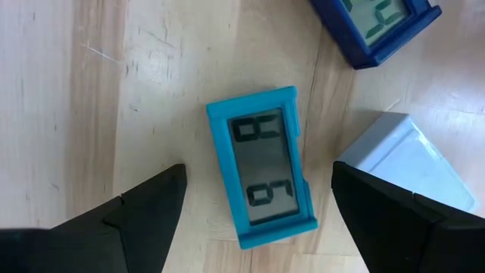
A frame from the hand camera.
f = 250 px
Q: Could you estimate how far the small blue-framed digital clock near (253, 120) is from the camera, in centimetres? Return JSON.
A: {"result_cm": 9.7}
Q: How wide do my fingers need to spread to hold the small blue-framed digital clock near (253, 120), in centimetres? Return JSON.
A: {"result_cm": 3.2}
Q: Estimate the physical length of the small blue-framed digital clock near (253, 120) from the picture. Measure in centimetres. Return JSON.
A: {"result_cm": 6.2}
